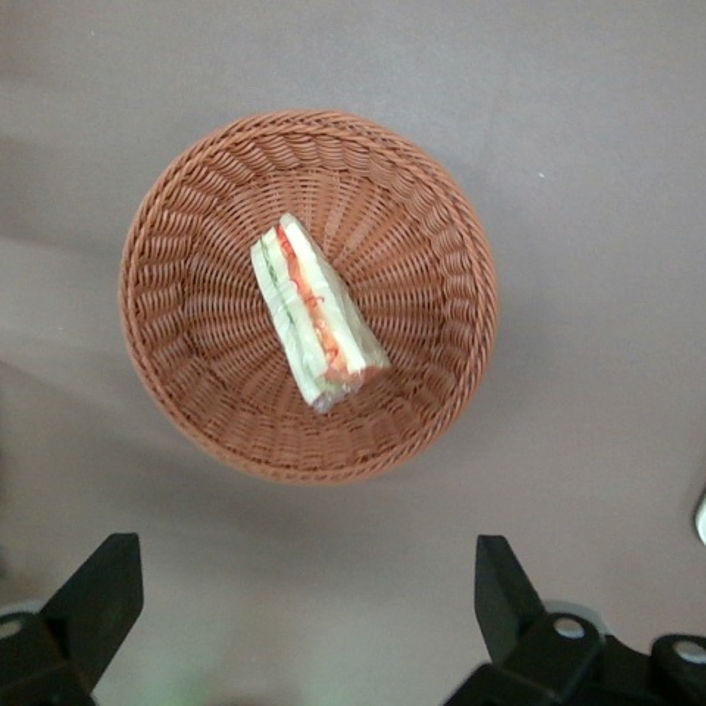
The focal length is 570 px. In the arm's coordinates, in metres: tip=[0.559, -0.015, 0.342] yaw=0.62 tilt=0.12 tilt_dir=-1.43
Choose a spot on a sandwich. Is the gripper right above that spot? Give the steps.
Sandwich: pixel (316, 316)
Spot straight below the gripper: (353, 347)
Gap right in the picture ≈ -0.026 m
Gap up in the picture ≈ 0.017 m
Picture right, in the arm's axes = (cos(yaw), sin(yaw)) = (cos(0.62), sin(0.62)) = (0.814, 0.581)
Picture up, in the arm's axes = (-sin(yaw), cos(yaw)) = (-0.581, 0.814)
Move = gap right · picture right + gap up · picture up = -0.026 · (0.814, 0.581) + 0.017 · (-0.581, 0.814) = (-0.031, -0.001) m
Goal = tip + move = (0.559, -0.015) + (-0.031, -0.001) = (0.528, -0.016) m
Length of the move = √((-0.031)² + (-0.001)²) = 0.031 m
Lined up (within 0.02 m)? 0.031 ≥ 0.02, so no
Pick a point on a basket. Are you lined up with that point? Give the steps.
Basket: pixel (175, 366)
Spot straight below the gripper: (353, 347)
Gap right in the picture ≈ -0.156 m
Gap up in the picture ≈ -0.039 m
Picture right, in the arm's axes = (cos(yaw), sin(yaw)) = (cos(0.62), sin(0.62)) = (0.814, 0.581)
Picture up, in the arm's axes = (-sin(yaw), cos(yaw)) = (-0.581, 0.814)
Move = gap right · picture right + gap up · picture up = -0.156 · (0.814, 0.581) + (-0.039) · (-0.581, 0.814) = (-0.104, -0.122) m
Goal = tip + move = (0.559, -0.015) + (-0.104, -0.122) = (0.455, -0.137) m
Length of the move = √((-0.104)² + (-0.122)²) = 0.160 m
Lined up (within 0.02 m)? 0.160 ≥ 0.02, so no
